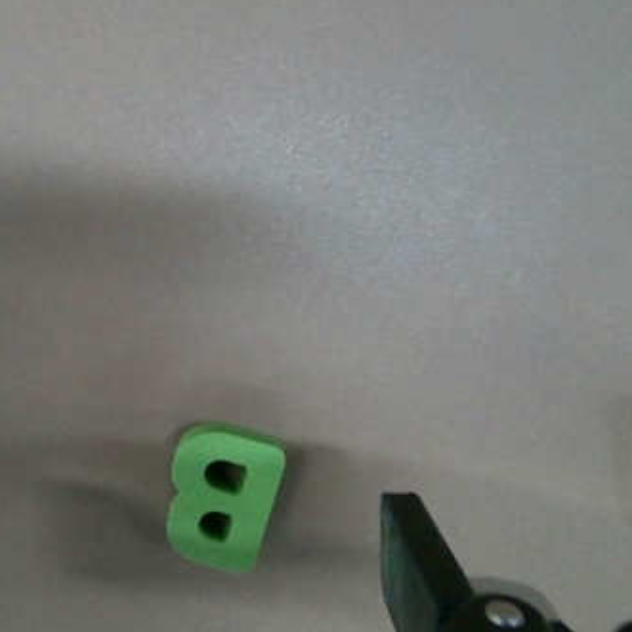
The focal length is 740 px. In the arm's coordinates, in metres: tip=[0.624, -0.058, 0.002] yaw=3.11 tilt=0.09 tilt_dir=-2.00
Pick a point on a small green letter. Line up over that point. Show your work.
Small green letter: at (230, 466)
Going straight down, the gripper lands at: (165, 502)
Gap right in the picture ≈ 0.015 m
Gap up in the picture ≈ 0.005 m
Picture right, in the arm's axes = (cos(yaw), sin(yaw)) = (cos(3.11), sin(3.11)) = (-1.000, 0.032)
Picture up, in the arm's axes = (-sin(yaw), cos(yaw)) = (-0.032, -1.000)
Move = gap right · picture right + gap up · picture up = 0.015 · (-1.000, 0.032) + 0.005 · (-0.032, -1.000) = (-0.015, -0.005) m
New position = tip + move = (0.624, -0.058) + (-0.015, -0.005) = (0.609, -0.063) m
Length of the move = √((-0.015)² + (-0.005)²) = 0.016 m
Already lined up (within 0.02 m)? 0.016 < 0.02, so yes
